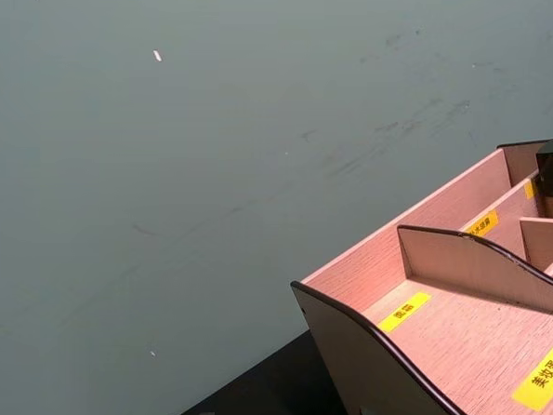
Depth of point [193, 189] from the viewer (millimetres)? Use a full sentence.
Looking through the camera, point [193, 189] is about 395 mm away.

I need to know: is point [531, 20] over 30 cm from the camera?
yes

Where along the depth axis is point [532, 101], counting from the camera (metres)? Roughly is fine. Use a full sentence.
Point [532, 101] sits 0.53 m from the camera.

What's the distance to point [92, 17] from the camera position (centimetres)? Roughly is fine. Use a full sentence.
From the lens, point [92, 17] is about 33 cm away.

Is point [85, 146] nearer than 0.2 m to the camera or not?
no

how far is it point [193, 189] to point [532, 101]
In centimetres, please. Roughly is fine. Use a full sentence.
Measured point to point, point [193, 189] and point [532, 101] are 50 cm apart.

